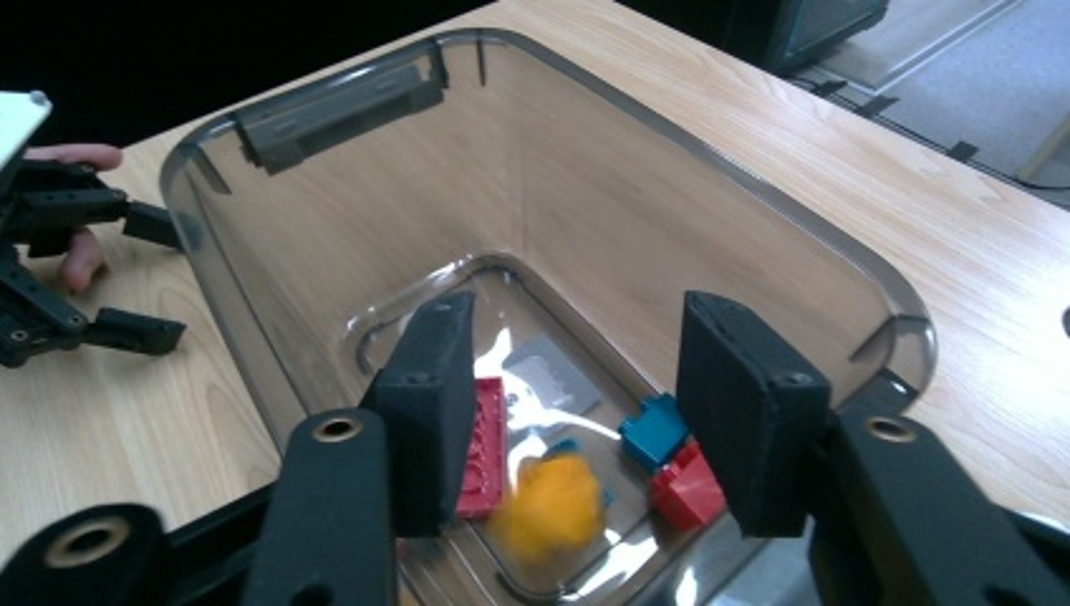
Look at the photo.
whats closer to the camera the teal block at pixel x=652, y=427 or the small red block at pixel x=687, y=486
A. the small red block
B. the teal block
A

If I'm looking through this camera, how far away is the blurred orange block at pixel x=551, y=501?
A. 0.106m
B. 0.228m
B

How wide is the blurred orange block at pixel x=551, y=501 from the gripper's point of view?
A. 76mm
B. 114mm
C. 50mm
C

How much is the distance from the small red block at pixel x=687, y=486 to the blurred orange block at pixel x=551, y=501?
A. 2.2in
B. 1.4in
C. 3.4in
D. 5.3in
A

